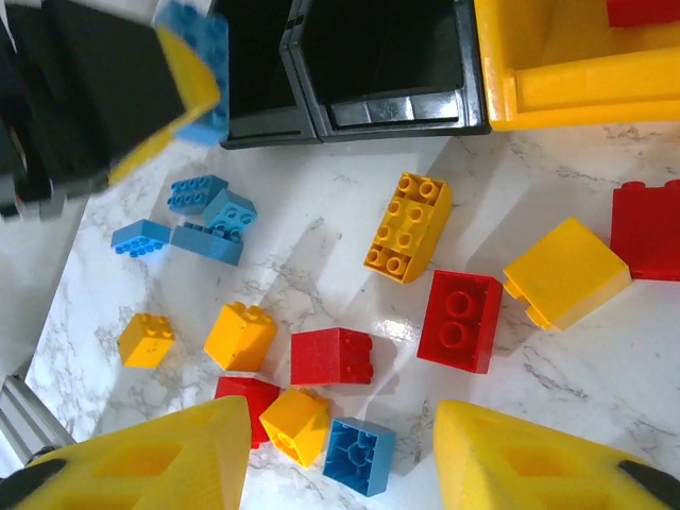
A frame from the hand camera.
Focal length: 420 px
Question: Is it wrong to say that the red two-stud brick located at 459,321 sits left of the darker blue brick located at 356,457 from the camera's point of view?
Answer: yes

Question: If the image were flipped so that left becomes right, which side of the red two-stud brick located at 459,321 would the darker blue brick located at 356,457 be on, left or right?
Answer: right

